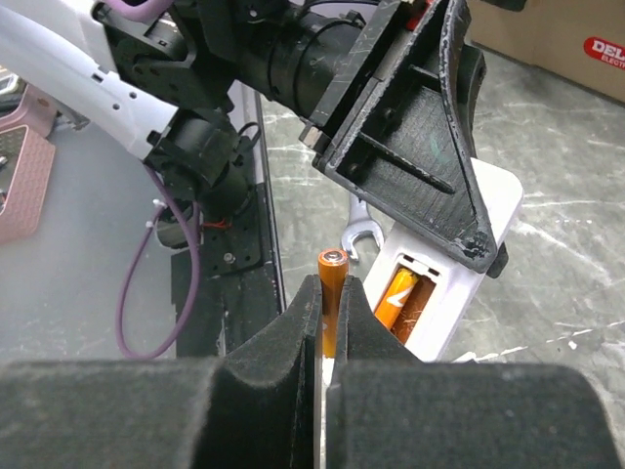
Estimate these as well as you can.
what depth is the spot at pixel <42, 239> at
[m]
0.620
distance the spot at pixel <400, 414> and the spot at pixel <24, 65>
[m]
0.448
What is the range offset of the spot at pixel <24, 65> behind the spot at pixel <333, 148>? [m]
0.180
Who's closer to the camera, the spot at pixel <41, 238> or the spot at pixel <400, 414>?
spot at pixel <400, 414>
Estimate the camera's range to the spot at pixel <99, 209>. [m]
0.615
what is distance between the spot at pixel <41, 238> and the spot at pixel <99, 209>
[m]
0.090
